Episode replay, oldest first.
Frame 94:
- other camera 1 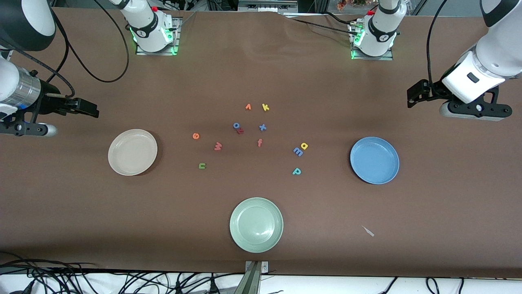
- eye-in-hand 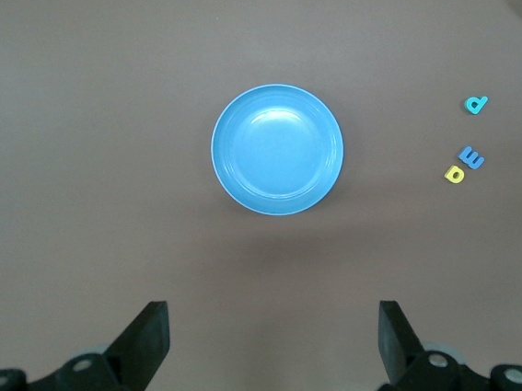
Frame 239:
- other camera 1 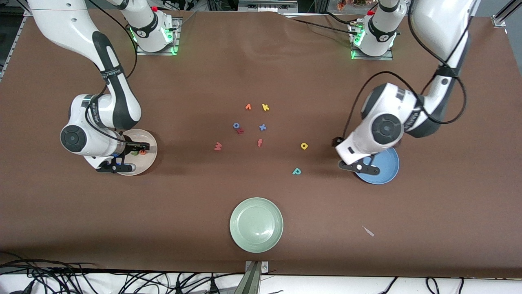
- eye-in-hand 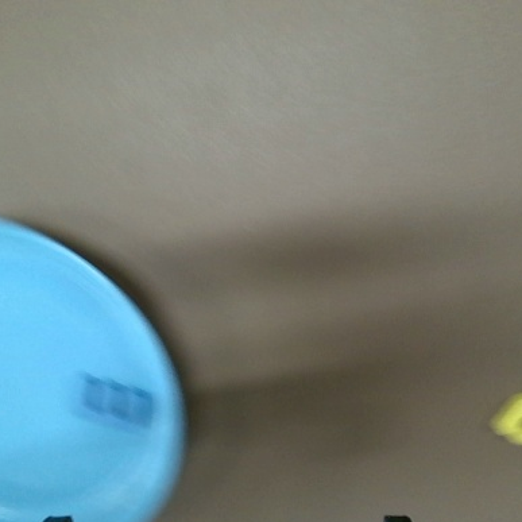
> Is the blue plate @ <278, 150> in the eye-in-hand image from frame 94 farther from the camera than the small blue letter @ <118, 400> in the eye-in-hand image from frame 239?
Yes
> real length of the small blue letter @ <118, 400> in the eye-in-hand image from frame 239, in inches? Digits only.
1.6
